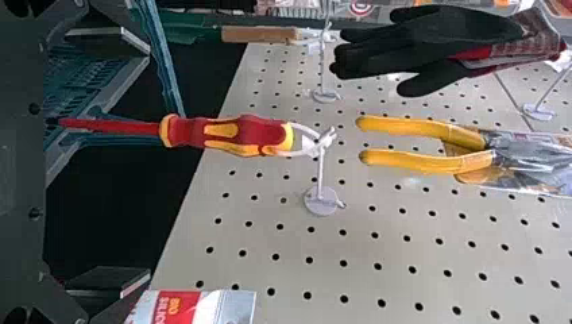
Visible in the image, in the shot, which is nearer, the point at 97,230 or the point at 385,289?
the point at 385,289

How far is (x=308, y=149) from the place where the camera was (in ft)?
0.72

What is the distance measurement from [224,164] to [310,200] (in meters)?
0.10

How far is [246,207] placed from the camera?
28.4cm

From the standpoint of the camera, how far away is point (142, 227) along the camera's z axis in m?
0.29

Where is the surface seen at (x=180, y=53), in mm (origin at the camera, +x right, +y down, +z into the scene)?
(-188, -183, 496)

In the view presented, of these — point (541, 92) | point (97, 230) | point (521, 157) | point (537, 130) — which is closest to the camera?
point (521, 157)

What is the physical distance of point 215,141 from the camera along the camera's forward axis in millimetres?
219

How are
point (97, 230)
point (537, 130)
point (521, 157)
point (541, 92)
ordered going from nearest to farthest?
point (521, 157)
point (97, 230)
point (537, 130)
point (541, 92)

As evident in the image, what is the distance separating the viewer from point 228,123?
0.22 metres

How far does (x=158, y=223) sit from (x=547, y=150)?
338 millimetres

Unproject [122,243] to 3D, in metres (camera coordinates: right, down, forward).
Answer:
(-0.160, 0.079, 0.276)

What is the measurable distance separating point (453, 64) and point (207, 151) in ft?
0.93

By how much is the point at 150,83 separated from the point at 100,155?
0.456 feet

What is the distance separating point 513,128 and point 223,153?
36.2 centimetres

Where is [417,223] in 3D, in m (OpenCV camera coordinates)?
(0.120, 0.059, 0.275)

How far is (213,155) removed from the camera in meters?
0.33

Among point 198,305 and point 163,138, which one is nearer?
point 198,305

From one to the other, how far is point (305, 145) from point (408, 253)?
0.436ft

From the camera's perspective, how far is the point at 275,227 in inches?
10.62

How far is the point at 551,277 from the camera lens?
9.61 inches

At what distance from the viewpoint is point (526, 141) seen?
22.2 cm

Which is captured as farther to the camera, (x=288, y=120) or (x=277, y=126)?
(x=288, y=120)
